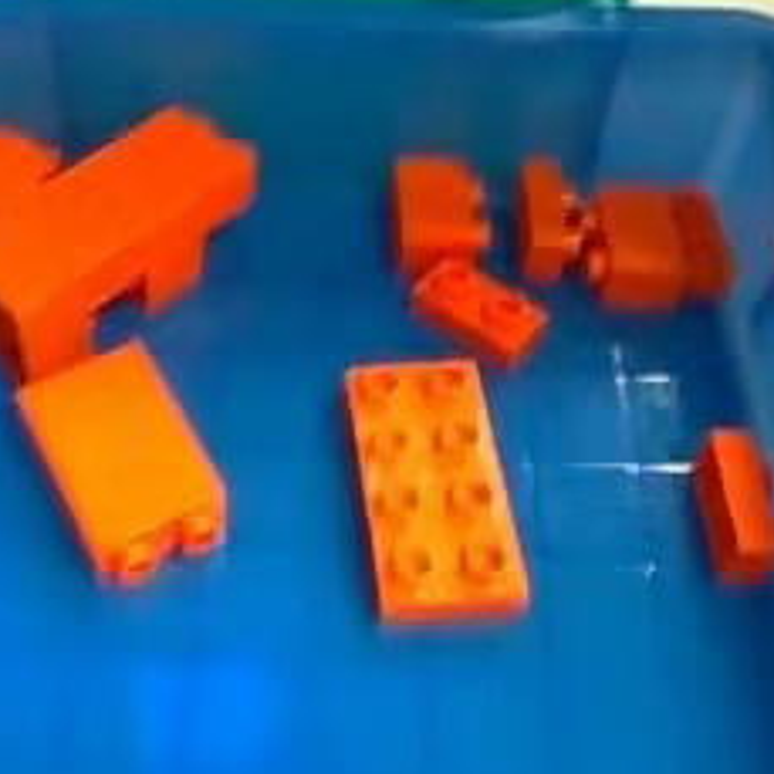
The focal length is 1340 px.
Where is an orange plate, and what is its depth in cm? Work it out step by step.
Position in the image: (427, 454)
Edge pixels: (362, 504), (502, 480)
Apparent size = √((502 - 362)² + (504 - 480)²) = 142 px
True size ≈ 2.9 cm
Distance from the camera = focal length × true size / apparent size = 1340 × 2.9 / 142 = 27.4 cm
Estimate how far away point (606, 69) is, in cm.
32.0
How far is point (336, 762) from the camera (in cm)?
24.4
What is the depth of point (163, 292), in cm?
31.2
